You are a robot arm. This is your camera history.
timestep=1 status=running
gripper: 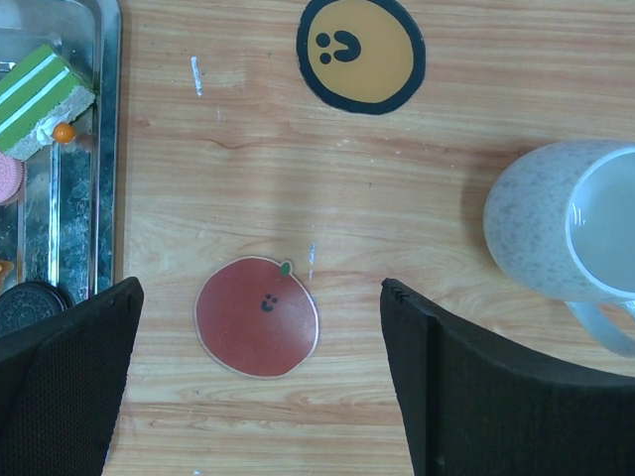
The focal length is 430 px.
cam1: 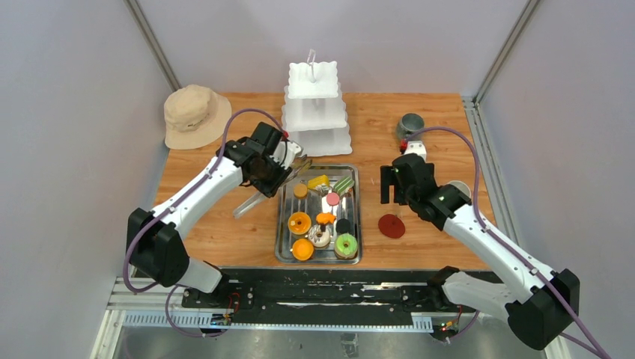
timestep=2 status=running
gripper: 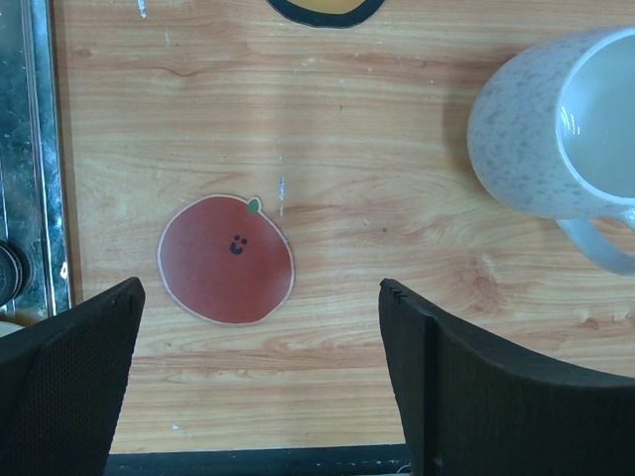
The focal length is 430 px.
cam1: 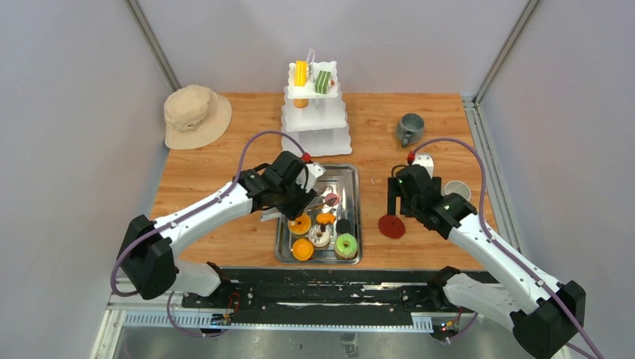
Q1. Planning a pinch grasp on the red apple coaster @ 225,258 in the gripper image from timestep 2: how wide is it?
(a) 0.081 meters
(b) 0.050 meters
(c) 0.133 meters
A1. (a) 0.081 meters

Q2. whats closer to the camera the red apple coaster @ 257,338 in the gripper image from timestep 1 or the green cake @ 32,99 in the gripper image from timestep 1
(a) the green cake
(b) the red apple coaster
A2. (a) the green cake

